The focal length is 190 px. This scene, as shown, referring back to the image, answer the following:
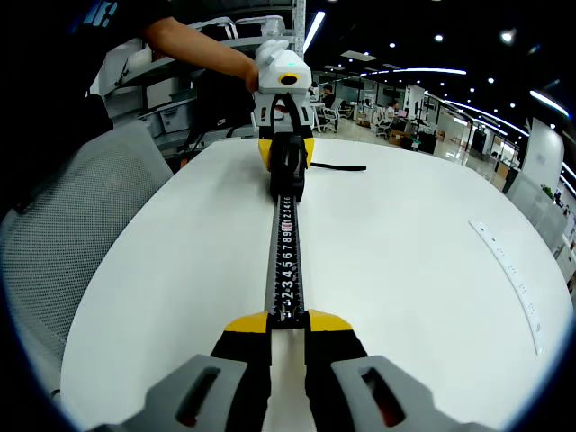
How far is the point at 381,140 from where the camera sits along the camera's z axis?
388.9cm

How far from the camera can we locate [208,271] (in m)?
0.163

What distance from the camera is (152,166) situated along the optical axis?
30.3 centimetres

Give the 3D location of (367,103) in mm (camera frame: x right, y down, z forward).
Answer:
(2422, -3787, 4833)

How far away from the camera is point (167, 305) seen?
12.8 cm

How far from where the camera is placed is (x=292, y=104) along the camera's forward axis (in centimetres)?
24.9

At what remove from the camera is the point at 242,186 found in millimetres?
294

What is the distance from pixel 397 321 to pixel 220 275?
6.31 inches

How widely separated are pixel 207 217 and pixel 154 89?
2.692 meters

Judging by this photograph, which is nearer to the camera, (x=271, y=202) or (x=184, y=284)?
(x=184, y=284)

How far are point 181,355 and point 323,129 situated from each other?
4.903 m

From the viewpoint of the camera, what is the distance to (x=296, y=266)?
0.153 meters

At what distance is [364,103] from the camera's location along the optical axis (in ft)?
15.884

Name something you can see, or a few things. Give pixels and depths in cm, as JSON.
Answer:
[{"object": "blade", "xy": [285, 260], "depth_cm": 15.8}, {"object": "case", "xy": [288, 171], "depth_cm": 22.6}]

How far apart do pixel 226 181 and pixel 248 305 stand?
0.232m

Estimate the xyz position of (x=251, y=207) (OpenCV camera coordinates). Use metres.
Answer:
(-0.052, -0.020, 0.247)

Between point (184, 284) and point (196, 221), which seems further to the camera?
point (196, 221)

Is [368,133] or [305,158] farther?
[368,133]
